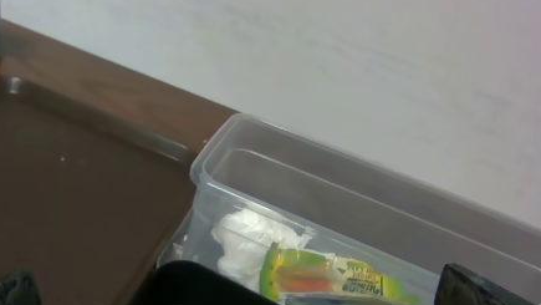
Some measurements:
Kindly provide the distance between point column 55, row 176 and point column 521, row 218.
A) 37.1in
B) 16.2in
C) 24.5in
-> C
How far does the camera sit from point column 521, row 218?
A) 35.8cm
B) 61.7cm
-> B
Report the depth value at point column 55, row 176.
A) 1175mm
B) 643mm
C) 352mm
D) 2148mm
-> C
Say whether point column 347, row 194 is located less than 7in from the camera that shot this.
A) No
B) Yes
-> A
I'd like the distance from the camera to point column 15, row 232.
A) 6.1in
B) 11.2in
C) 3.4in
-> B
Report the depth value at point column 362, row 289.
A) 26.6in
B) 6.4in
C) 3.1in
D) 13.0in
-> D
